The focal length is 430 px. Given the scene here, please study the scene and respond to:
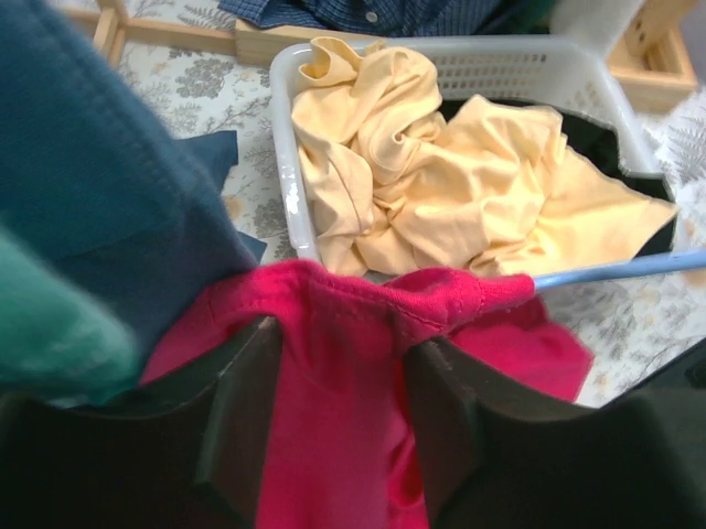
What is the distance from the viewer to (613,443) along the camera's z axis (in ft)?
0.10

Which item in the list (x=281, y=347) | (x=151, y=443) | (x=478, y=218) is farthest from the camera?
(x=478, y=218)

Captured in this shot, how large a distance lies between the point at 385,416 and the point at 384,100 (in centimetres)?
30.2

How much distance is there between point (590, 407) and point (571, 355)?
0.42 meters

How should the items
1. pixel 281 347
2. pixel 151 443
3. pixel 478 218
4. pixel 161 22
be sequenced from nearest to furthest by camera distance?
pixel 151 443
pixel 281 347
pixel 478 218
pixel 161 22

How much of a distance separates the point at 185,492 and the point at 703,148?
74.1cm

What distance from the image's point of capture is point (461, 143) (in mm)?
378

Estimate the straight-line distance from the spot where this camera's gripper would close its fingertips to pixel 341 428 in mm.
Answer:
38

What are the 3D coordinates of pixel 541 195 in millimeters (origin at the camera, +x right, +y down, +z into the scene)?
(178, -66, 390)

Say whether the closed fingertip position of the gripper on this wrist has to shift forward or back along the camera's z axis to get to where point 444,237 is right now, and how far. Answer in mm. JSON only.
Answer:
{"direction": "forward", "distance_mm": 201}

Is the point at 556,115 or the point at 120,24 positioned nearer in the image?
the point at 556,115

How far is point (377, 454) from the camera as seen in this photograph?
0.16m

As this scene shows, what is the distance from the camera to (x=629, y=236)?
1.172 feet

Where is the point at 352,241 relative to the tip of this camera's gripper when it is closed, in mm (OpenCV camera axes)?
(8, -41, 225)

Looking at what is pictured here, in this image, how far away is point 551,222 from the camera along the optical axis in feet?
1.33

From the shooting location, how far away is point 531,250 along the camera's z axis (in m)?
0.35

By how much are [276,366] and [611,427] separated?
90 millimetres

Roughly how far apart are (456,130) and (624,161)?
0.598 ft

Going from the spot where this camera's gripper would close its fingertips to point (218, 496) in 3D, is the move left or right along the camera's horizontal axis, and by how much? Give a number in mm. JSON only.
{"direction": "left", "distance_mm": 19}

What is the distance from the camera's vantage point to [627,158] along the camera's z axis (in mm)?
418

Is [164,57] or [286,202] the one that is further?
[164,57]

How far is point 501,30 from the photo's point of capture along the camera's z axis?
1.575ft

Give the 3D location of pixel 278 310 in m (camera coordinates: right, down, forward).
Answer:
(-0.020, 0.012, 0.130)

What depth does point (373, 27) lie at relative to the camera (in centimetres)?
49.5

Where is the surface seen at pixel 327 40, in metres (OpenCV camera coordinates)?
(-0.016, -0.204, 0.385)

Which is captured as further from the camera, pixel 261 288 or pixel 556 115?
pixel 556 115

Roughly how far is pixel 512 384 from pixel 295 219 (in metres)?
0.27
